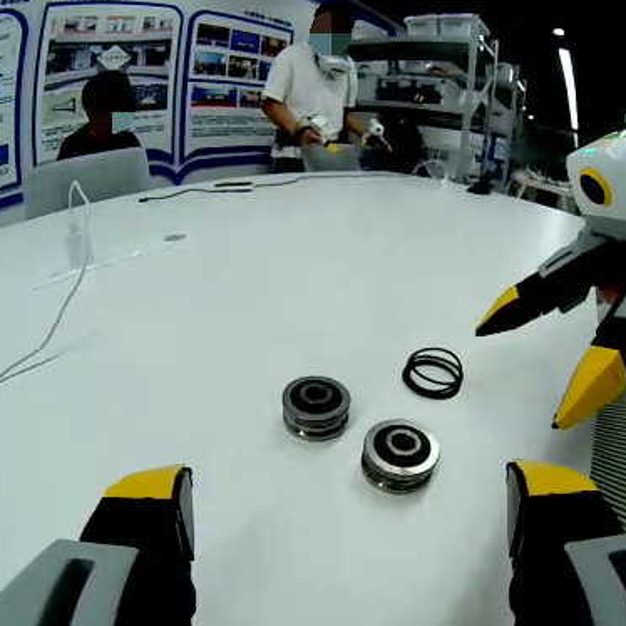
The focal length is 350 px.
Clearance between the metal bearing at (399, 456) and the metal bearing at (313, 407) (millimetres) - 21 millimeters
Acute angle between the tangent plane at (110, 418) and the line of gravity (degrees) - 90°
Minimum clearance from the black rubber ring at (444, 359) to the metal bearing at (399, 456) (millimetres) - 54 millimeters
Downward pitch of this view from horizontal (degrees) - 29°
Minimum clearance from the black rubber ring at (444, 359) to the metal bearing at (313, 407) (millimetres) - 57 millimeters
